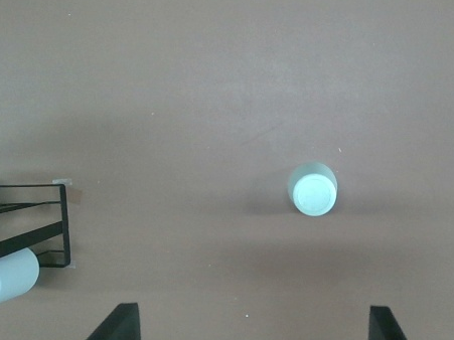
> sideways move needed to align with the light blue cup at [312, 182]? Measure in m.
0.050 meters right.
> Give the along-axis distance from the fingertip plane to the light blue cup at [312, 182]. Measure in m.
About 0.336 meters.
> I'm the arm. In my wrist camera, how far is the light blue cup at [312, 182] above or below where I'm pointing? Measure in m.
0.009 meters up.
